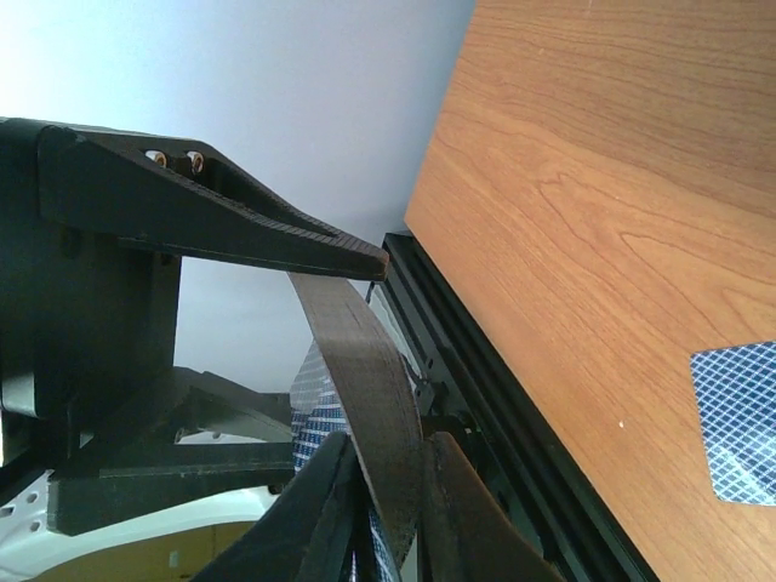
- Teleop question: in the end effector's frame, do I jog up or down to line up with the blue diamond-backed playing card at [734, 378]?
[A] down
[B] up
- A
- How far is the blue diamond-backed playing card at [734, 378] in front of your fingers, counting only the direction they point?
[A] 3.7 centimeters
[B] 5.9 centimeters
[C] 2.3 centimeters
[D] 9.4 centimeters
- D
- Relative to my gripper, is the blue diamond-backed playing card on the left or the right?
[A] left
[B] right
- B
